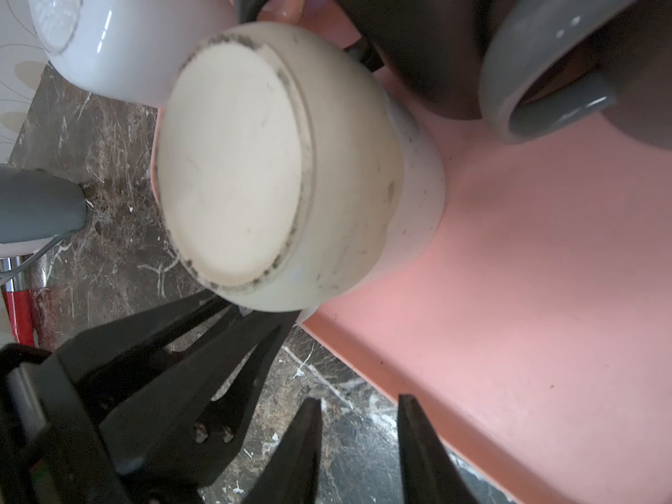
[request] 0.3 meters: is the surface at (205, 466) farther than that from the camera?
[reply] No
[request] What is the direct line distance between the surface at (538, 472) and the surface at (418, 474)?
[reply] Around 0.108 meters
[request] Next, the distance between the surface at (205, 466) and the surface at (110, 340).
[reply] Around 0.060 meters
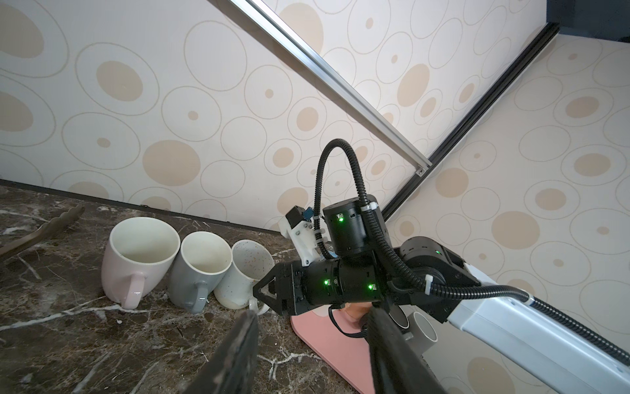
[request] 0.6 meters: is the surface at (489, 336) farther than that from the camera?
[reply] No
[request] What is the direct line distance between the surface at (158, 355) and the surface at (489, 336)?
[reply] Around 0.412 meters
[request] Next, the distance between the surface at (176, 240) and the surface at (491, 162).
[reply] Around 0.896 meters
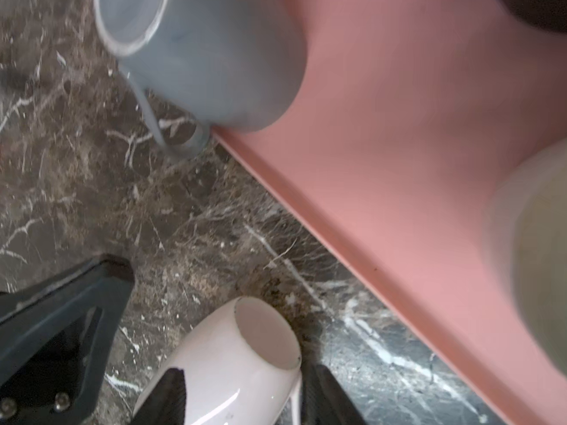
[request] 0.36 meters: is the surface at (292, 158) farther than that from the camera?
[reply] No
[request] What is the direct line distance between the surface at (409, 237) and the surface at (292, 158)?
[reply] Around 0.084 meters
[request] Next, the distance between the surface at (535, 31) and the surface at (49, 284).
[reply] Around 0.230 meters
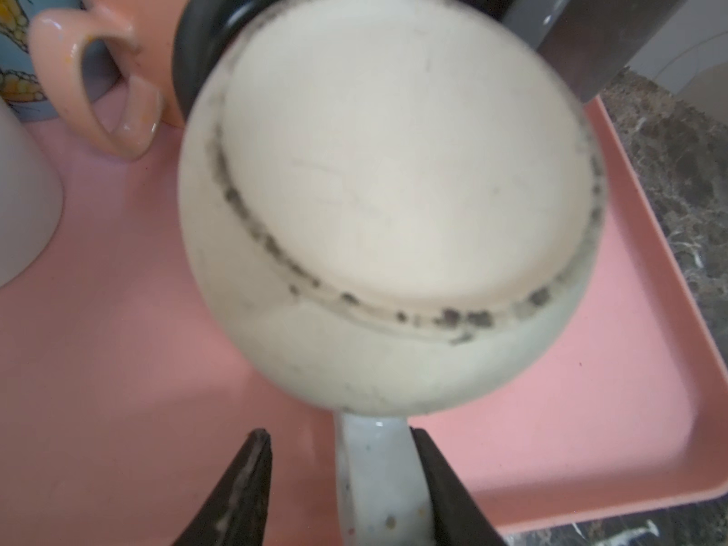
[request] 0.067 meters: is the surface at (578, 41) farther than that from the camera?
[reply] Yes
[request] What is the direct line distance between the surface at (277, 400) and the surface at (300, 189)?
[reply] Around 0.095 meters
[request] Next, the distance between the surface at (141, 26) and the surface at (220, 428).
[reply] Around 0.142 meters
